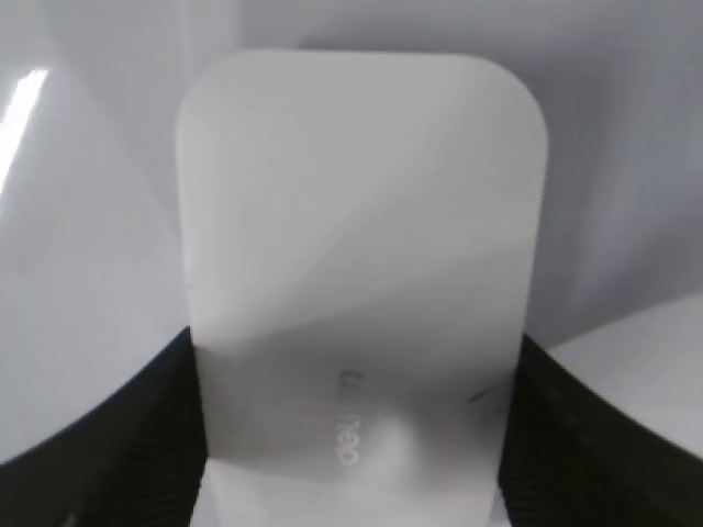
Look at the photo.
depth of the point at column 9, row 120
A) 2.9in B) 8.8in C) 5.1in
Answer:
C
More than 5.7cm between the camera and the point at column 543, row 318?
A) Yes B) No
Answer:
A
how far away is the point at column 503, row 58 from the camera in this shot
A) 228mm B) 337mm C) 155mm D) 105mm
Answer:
D
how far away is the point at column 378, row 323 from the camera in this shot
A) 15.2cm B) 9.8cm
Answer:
B
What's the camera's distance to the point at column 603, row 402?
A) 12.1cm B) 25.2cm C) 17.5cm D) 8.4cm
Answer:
D
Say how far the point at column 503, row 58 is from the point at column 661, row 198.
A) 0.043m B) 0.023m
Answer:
A
